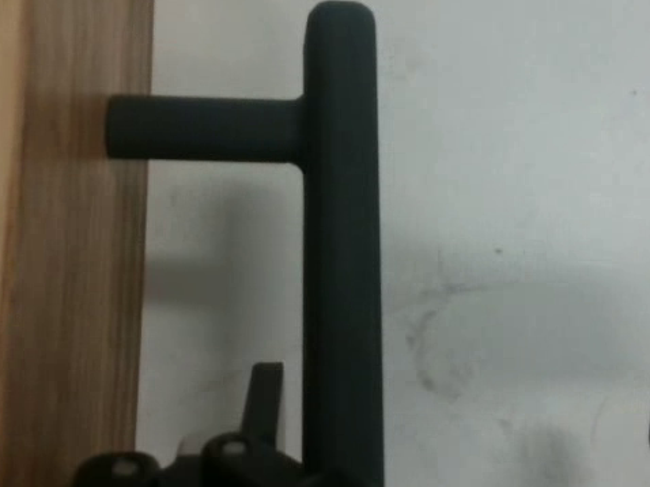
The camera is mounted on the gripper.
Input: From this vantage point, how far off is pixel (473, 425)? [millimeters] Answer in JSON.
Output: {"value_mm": 227}
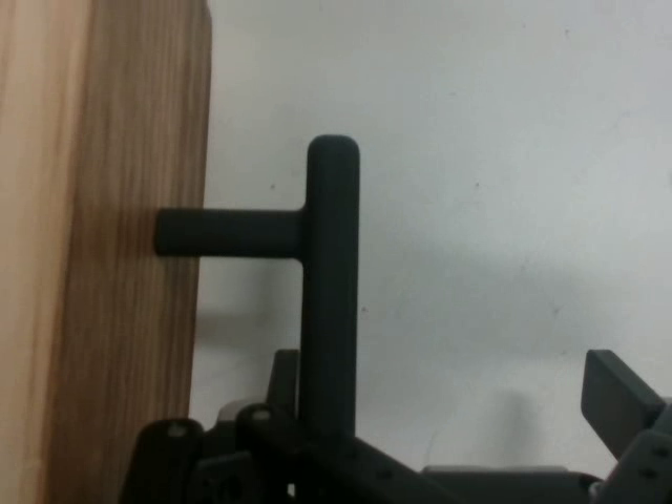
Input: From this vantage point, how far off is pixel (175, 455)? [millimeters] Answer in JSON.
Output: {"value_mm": 112}
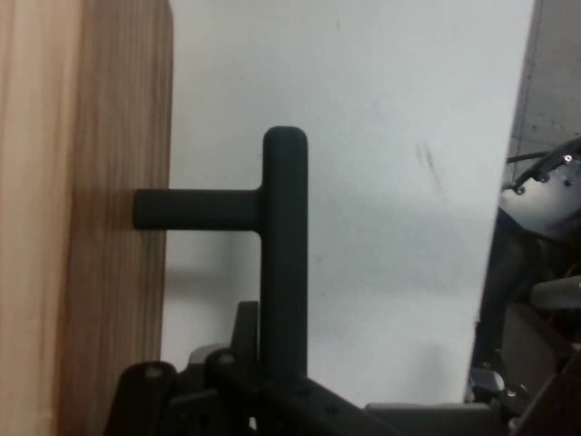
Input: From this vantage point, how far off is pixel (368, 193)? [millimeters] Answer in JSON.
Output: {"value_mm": 248}
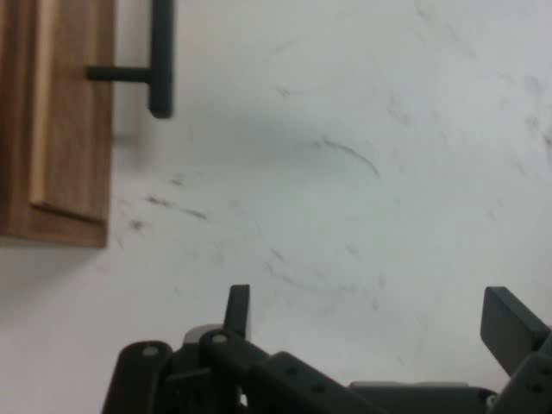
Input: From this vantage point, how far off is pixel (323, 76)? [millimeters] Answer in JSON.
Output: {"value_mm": 412}
